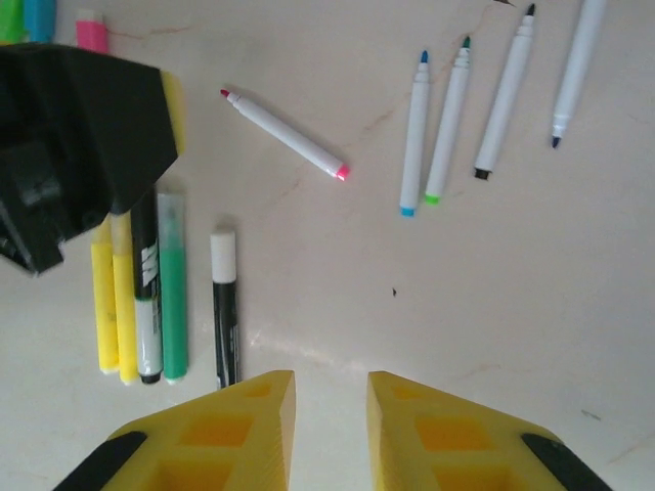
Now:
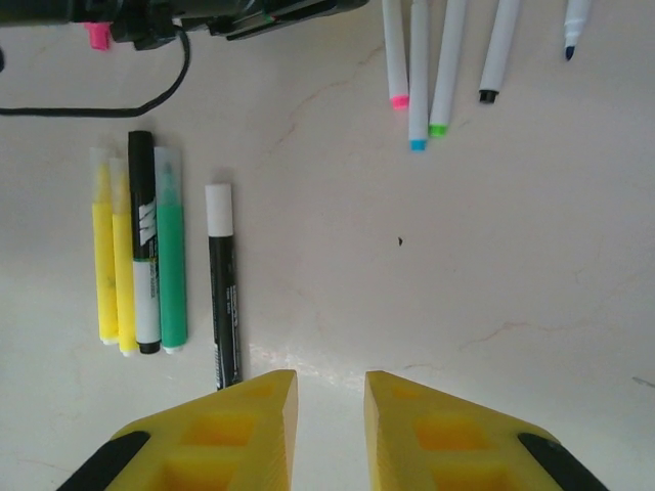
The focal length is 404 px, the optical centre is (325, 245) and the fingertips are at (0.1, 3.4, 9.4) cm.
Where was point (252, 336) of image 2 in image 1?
[252, 371]
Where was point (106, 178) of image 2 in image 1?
[107, 220]
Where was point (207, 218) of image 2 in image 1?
[211, 265]
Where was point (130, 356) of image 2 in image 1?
[131, 385]
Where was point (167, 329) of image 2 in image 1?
[169, 363]
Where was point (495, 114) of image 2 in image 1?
[487, 188]
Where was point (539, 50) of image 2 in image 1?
[529, 138]
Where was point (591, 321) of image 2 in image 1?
[551, 366]
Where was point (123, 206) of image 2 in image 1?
[124, 247]
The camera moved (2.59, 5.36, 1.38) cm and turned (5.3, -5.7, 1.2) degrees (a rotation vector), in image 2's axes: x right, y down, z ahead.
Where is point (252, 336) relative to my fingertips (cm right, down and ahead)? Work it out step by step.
In image 1: (252, 371)
Lens distortion: small
Without the rotation = (252, 371) rotated by (-5.3, 5.7, -1.2) degrees = (294, 413)
Shift in y = 413 - 336 = 77 px
Pixels from centre = 413 - 245 = 168 px
Depth = (focal length · move down - pixels from centre · move ahead) / shift = (404 · 5.36 - 168 · 1.38) / 77 = (2165.44 - 231.84) / 77 = 1933.6 / 77 = 25.1 cm
Right of the camera = (x - centre x) · depth / focal length = (252 - 325) · 25.1 / 404 = -4.5 cm
Down from the camera = (y - centre y) · depth / focal length = (336 - 245) · 25.1 / 404 = 5.7 cm
From the fingertips = (right, down, depth) - fingertips = (-4.5, 5.7, 25.1) - (0.1, 3.4, 9.4) = (-4.6, 2.3, 15.7) cm
Would the fingertips close on that exact spot? no
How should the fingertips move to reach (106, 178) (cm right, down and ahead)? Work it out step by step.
In image 1: (107, 220)
Lens distortion: small
Without the rotation = (107, 220) rotated by (-5.3, 5.7, -1.2) degrees = (157, 262)
Shift in y = 262 - 178 = 84 px
Pixels from centre = 262 - 245 = 17 px
Depth = (focal length · move down - pixels from centre · move ahead) / shift = (404 · 5.36 - 17 · 1.38) / 84 = (2165.44 - 23.46) / 84 = 2141.98 / 84 = 25.5 cm
Right of the camera = (x - centre x) · depth / focal length = (106 - 325) · 25.5 / 404 = -13.8 cm
Down from the camera = (y - centre y) · depth / focal length = (178 - 245) · 25.5 / 404 = -4.2 cm
From the fingertips = (right, down, depth) - fingertips = (-13.8, -4.2, 25.5) - (0.1, 3.4, 9.4) = (-13.9, -7.6, 16.1) cm
Would the fingertips close on that exact spot? no
